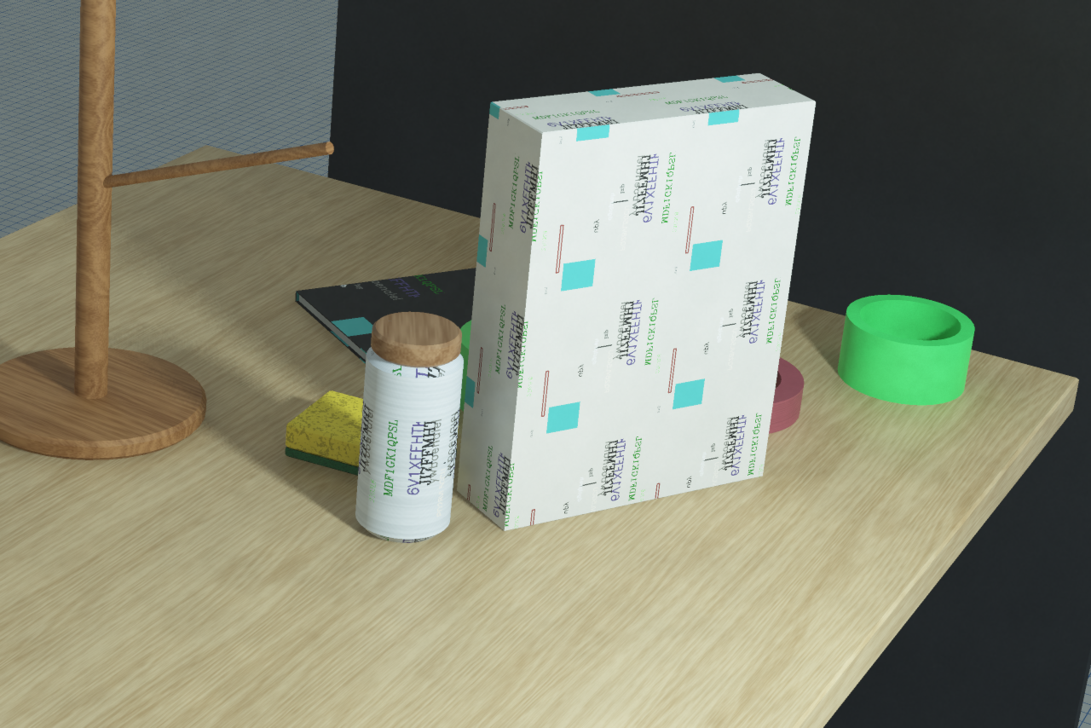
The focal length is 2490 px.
| camera depth of the box near [630, 293] (m) | 1.58 |
| depth reading for the jar near [409, 426] (m) | 1.53 |
| dist the spot at [499, 199] to the box near [630, 293] (m) | 0.11 |
| sensor-to-spot at [499, 199] distance (m) | 1.54 |
| the spot at [596, 421] z distance from camera (m) | 1.61 |
| the spot at [334, 393] to the jar near [409, 426] dist (m) | 0.19 |
